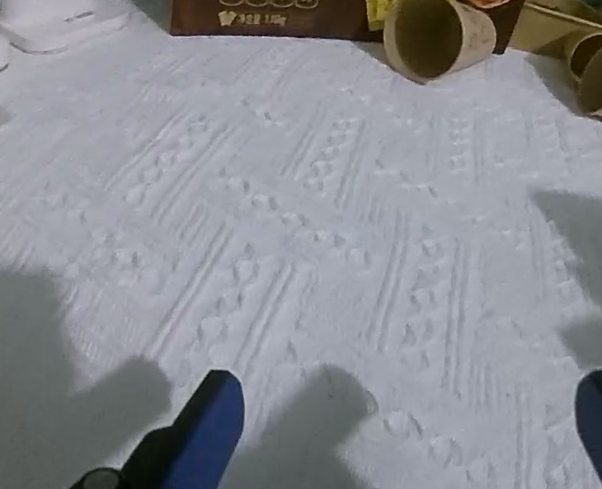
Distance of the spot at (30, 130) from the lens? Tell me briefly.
Maybe 26.5 cm.

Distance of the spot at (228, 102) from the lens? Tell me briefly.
Maybe 31.5 cm.

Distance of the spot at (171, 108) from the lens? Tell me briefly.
Maybe 29.9 cm.

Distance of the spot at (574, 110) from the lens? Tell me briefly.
Maybe 40.7 cm.

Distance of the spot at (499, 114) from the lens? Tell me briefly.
Maybe 36.8 cm.

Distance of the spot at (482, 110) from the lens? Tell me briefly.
Maybe 36.6 cm.

